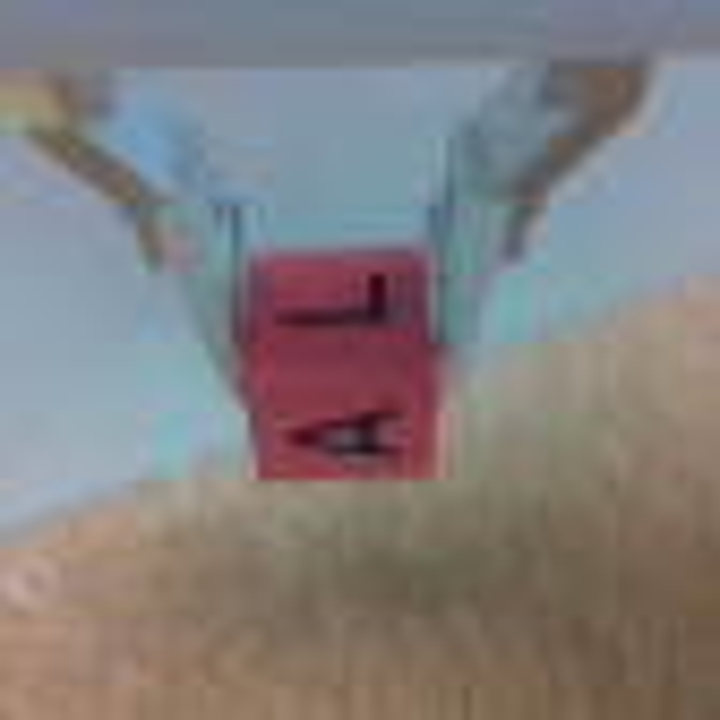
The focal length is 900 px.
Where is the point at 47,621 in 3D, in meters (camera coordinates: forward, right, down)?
(0.262, -0.093, 0.075)

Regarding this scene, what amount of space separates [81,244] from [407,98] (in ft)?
0.336

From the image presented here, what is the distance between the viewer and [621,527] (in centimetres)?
27.9

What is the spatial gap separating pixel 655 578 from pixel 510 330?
105 mm

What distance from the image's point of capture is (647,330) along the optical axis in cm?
33.9

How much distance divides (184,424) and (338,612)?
79mm

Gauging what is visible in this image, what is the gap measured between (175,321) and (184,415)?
3.7 cm

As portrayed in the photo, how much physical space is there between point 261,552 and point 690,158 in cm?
20.2

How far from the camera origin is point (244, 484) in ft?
0.961

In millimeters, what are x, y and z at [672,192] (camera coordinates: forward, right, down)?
(329, 110, -61)

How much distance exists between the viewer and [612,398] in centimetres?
31.6

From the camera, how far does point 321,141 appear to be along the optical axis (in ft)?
0.867

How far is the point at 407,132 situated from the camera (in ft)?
0.894

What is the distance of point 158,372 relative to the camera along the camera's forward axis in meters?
0.277

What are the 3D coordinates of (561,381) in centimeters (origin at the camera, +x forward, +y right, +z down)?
(32.2, 6.9, 0.7)

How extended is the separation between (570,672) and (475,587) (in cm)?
3.5

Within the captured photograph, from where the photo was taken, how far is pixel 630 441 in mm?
302

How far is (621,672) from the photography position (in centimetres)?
24.8
